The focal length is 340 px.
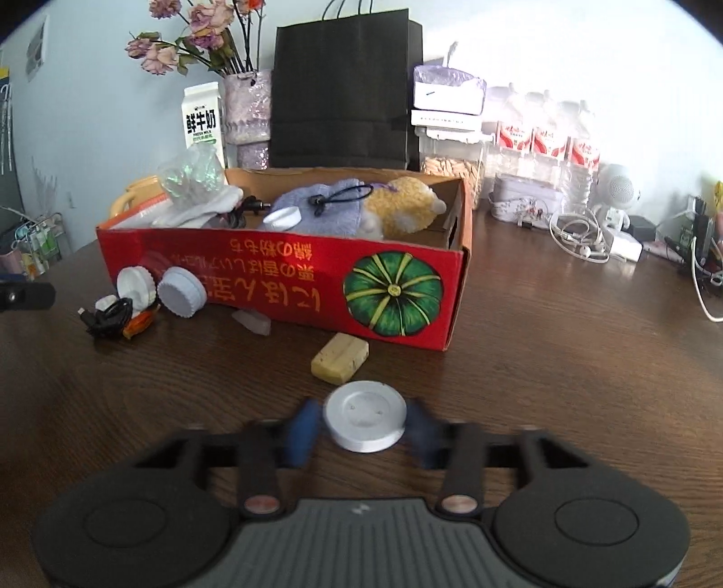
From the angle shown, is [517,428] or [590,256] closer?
[517,428]

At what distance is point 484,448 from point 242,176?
454 millimetres

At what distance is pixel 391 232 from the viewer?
1.013 feet

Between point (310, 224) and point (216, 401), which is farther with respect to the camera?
point (310, 224)

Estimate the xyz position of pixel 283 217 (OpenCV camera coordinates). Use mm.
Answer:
(-62, -84, 246)

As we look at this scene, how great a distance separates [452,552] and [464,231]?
183mm

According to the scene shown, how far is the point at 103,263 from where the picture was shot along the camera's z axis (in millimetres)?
347

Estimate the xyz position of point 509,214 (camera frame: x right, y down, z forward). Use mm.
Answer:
(216, -164, 442)

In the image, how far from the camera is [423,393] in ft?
0.61

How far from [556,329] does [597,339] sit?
1.58 inches

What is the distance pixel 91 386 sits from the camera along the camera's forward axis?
176mm

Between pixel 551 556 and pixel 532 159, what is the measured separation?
580mm

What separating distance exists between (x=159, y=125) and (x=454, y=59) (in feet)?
2.74

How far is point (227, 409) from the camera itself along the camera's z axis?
0.568ft

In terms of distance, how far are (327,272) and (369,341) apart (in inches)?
2.15

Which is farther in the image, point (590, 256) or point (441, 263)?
point (590, 256)

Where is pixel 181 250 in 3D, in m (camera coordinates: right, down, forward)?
(-0.134, -0.056, 0.219)

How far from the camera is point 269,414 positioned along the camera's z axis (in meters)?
0.17

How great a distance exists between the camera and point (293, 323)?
0.23 m

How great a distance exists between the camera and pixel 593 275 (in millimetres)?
322

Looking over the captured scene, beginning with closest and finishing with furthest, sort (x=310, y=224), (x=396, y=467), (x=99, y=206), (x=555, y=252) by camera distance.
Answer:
(x=396, y=467) < (x=310, y=224) < (x=555, y=252) < (x=99, y=206)

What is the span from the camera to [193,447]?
74 mm

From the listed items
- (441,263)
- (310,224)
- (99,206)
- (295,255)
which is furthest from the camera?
(99,206)
